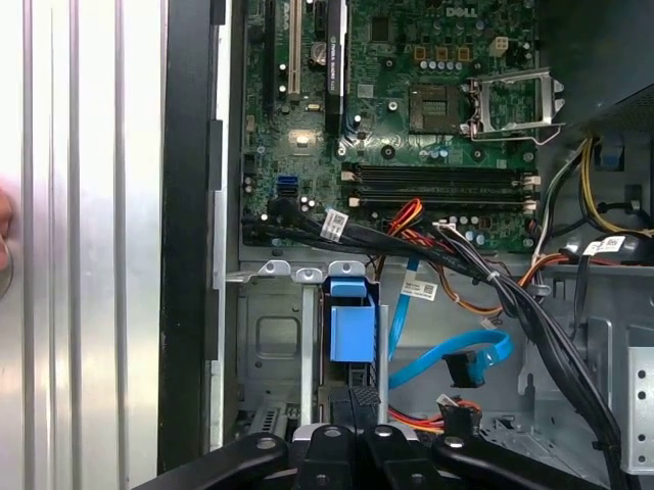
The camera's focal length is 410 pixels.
range to the spot at [511, 301] (centimeters): 26
depth of the spot at [264, 165] (centimeters): 33
farther object (the spot at [192, 295] | the spot at [260, 25]): spot at [260, 25]
the spot at [84, 148] depth (from camera) (centimeters): 35
estimated depth of the spot at [453, 235] (centimeters): 29
the spot at [495, 30] z distance from camera (centimeters): 34
